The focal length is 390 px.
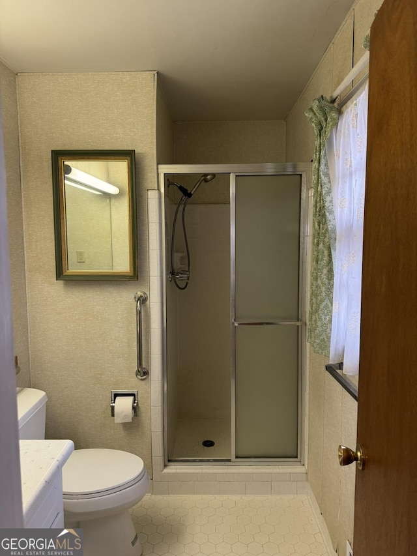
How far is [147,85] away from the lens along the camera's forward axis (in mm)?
2223

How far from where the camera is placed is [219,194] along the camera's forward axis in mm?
3148

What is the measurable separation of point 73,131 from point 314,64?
140 cm

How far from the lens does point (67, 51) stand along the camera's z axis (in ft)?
6.44

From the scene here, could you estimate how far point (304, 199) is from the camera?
233 centimetres

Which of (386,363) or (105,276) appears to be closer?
(386,363)

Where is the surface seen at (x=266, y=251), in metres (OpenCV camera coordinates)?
(0.35, -0.16, 2.37)

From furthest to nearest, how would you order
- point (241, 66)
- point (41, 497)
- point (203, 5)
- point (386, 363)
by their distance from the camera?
1. point (241, 66)
2. point (203, 5)
3. point (41, 497)
4. point (386, 363)

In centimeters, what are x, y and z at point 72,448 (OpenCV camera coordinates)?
(-43, 53, 122)

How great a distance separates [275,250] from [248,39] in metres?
1.12

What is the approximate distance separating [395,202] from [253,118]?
263 cm

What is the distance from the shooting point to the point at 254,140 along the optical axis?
3.18 metres

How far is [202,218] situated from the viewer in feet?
10.4

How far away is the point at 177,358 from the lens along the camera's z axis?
3.25m

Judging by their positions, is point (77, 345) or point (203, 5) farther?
point (77, 345)

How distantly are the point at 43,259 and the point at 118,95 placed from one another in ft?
3.42

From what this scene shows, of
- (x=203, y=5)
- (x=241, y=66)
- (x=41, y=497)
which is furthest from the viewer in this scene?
(x=241, y=66)

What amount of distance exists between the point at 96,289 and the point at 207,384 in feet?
4.79

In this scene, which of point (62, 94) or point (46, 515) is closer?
point (46, 515)

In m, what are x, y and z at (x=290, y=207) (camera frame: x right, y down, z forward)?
(0.49, -0.42, 2.34)

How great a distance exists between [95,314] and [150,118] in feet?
3.90

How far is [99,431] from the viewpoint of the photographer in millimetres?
2385

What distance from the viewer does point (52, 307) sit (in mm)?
2334
